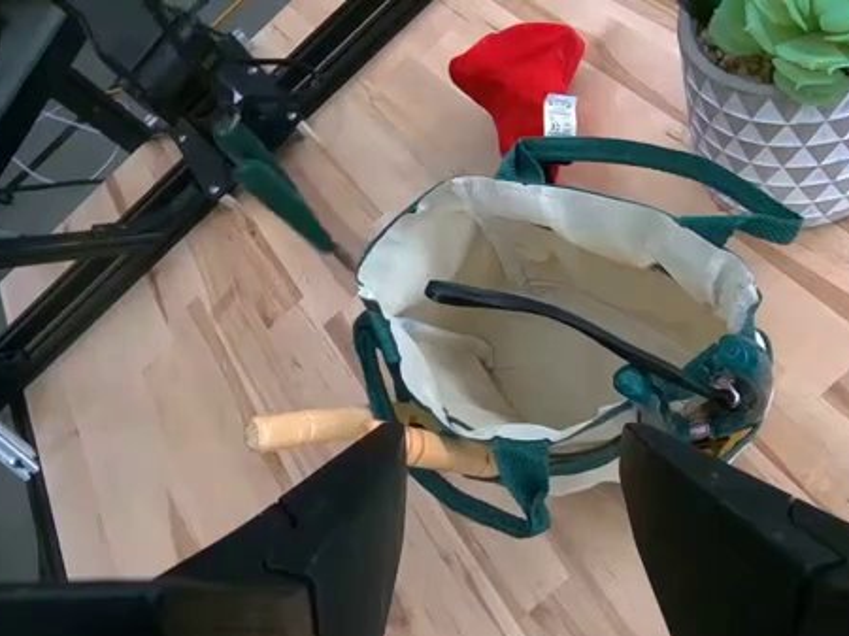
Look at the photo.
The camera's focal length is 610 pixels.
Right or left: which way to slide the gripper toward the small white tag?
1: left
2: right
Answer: 2
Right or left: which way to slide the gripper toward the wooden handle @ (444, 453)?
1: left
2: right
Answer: 1
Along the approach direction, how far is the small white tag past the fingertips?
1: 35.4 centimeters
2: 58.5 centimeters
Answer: 1
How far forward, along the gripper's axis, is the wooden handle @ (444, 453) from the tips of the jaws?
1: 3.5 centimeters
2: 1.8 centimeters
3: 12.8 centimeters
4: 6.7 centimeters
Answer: 3
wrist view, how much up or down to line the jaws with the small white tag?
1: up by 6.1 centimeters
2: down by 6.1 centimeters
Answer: 1
